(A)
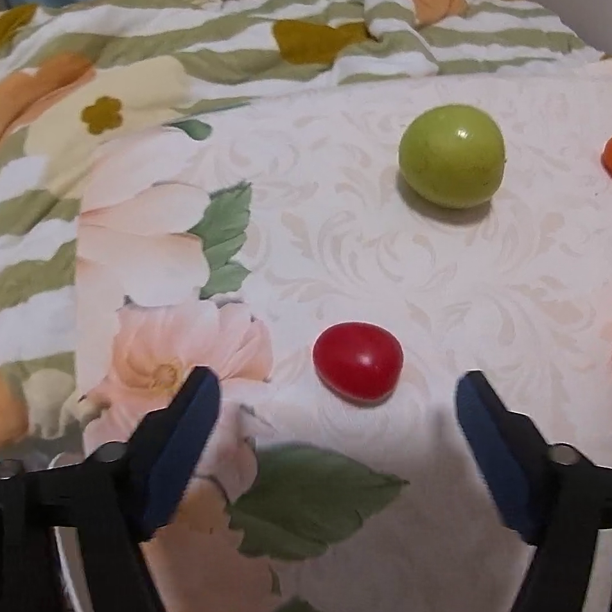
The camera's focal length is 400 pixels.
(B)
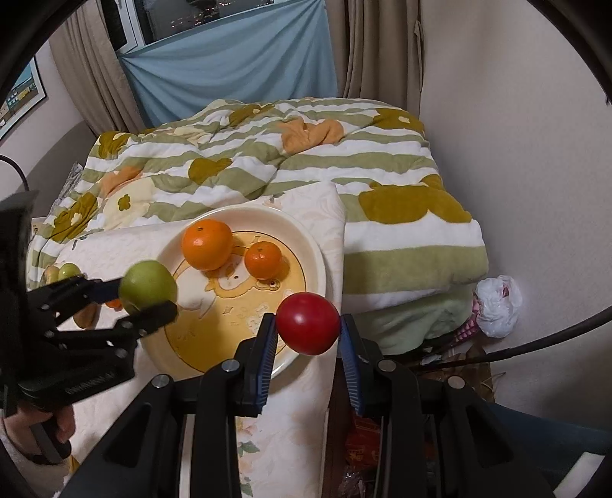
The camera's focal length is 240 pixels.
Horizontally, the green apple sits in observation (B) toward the left.
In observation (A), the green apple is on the right.
